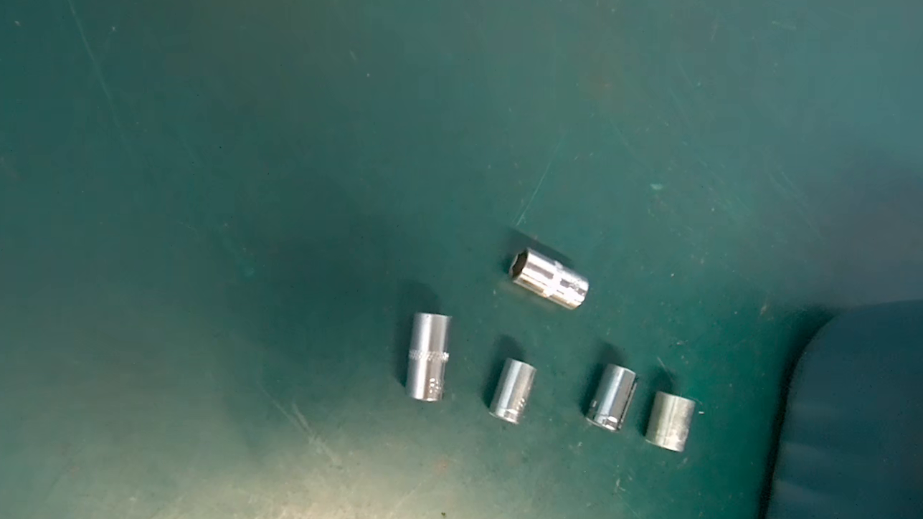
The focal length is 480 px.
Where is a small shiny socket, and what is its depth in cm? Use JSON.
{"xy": [515, 381], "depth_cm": 15.9}
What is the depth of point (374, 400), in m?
0.154
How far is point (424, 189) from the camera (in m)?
0.153
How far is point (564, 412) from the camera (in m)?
0.174
